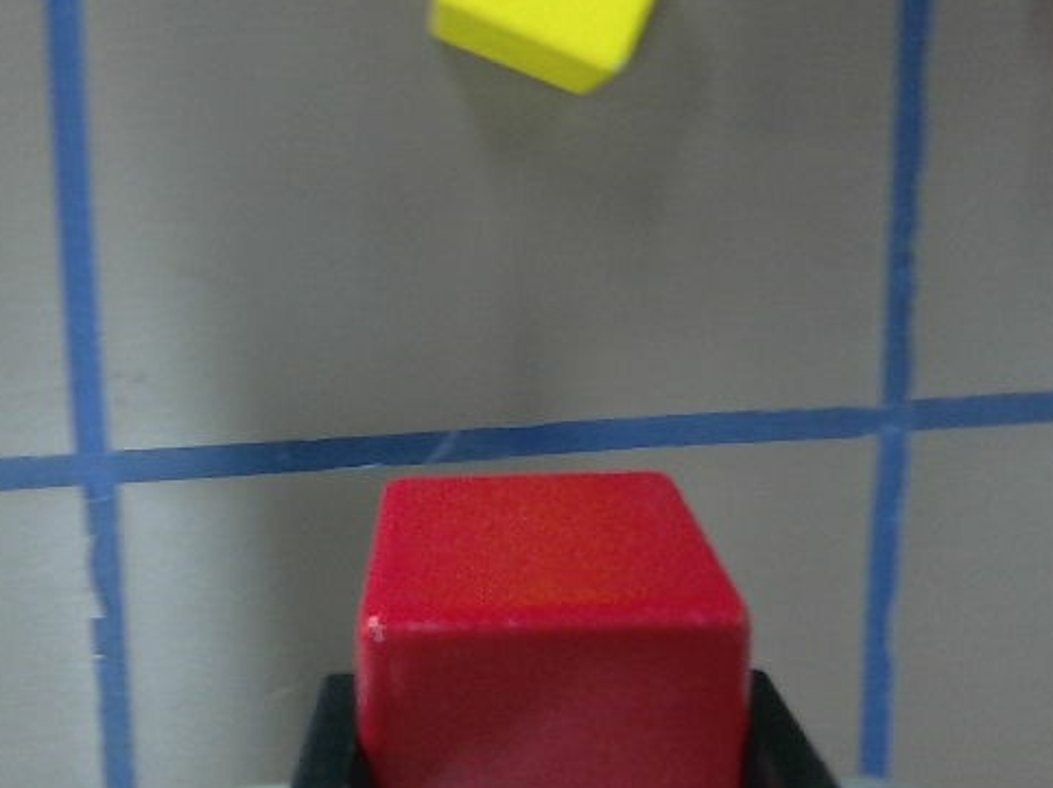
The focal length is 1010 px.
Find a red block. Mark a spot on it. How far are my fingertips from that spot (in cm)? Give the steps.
Where the fingertips would meet: at (541, 727), depth ≈ 16.0 cm
Red block: at (555, 621), depth ≈ 12.6 cm
Ahead = object depth - fingertip depth = 12.6 - 16.0 = -3.4 cm
Right of the fingertips ≈ -0.1 cm
Down from the fingertips ≈ -2.6 cm
Straight-line distance = sqrt(ahead^2 + right^2 + down^2) = sqrt((-3.4)^2 + (-0.1)^2 + (-2.6)^2) = 4.3 cm
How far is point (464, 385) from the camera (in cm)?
30.3
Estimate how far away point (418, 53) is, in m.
0.289
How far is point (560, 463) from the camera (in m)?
0.308
